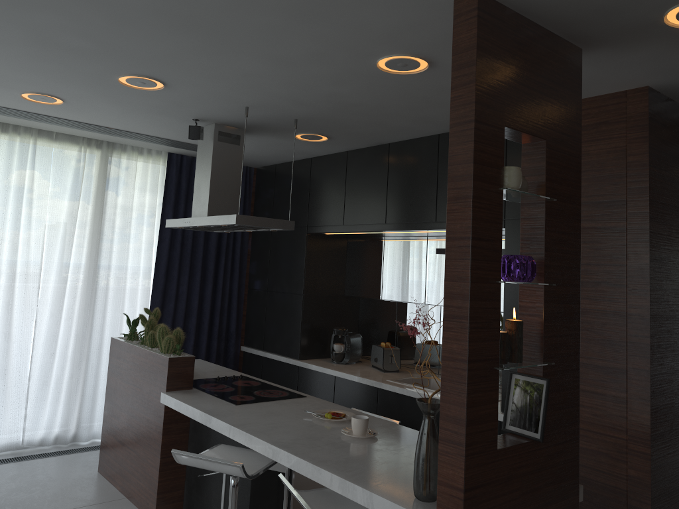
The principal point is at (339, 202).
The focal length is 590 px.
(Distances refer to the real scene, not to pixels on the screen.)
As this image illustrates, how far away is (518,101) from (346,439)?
5.66 feet

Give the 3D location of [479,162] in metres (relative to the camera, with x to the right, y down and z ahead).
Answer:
(0.48, -0.14, 2.00)

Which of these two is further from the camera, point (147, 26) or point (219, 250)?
point (219, 250)

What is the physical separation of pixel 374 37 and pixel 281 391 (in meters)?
2.34

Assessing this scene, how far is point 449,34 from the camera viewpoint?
2445mm

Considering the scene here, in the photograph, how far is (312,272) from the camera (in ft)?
17.1

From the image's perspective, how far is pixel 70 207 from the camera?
4913mm

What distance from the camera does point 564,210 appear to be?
2343 millimetres

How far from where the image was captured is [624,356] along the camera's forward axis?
9.39 feet

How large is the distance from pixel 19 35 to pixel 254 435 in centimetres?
216

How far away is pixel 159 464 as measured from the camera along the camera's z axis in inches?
138

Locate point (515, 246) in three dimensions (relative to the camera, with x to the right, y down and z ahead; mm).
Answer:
(1070, 271, 3560)

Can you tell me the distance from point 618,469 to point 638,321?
72cm

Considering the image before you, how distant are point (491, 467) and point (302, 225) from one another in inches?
137

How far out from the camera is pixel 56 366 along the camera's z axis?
4.82 m

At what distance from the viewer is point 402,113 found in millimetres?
3685

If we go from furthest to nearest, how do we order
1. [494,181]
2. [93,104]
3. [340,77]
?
[93,104] > [340,77] > [494,181]

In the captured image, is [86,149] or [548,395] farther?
[86,149]

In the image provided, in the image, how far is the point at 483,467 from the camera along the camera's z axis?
6.31ft

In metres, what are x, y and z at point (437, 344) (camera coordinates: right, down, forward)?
(0.80, 1.16, 4.78)

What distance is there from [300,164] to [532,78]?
336 centimetres

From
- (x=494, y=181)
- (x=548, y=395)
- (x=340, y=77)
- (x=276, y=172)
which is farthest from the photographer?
(x=276, y=172)

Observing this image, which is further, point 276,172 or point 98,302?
point 276,172
